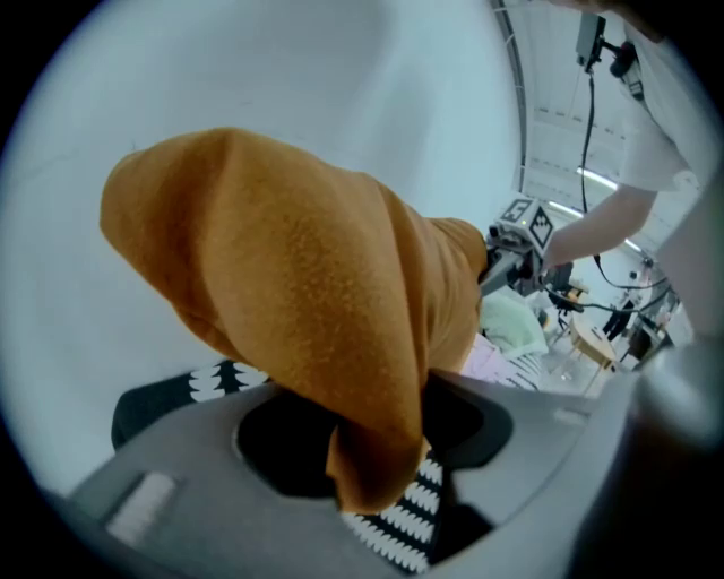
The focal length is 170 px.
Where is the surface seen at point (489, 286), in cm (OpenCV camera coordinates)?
(16.7, -0.2, 20.7)

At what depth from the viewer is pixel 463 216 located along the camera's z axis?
810 millimetres

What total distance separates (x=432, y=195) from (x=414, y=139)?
0.679 feet

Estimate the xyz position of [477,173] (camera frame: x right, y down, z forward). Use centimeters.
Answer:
(60.4, -63.2, 73.8)

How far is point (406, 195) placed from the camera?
458mm

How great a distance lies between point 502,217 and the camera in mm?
250

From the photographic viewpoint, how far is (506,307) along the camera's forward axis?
92.7 cm

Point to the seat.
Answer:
(214, 383)

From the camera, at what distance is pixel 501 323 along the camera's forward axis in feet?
2.858

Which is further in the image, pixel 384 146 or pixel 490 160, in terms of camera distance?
pixel 490 160

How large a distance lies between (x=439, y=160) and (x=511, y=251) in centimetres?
46.3

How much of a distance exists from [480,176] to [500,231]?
86.1 centimetres

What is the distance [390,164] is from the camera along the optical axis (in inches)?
14.59

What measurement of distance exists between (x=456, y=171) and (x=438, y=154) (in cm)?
17.7

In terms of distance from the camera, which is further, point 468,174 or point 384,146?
point 468,174

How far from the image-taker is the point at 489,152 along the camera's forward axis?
2.482 ft

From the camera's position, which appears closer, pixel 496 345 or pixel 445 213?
pixel 445 213

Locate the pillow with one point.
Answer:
[306,294]

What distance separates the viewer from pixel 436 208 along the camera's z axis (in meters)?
0.592
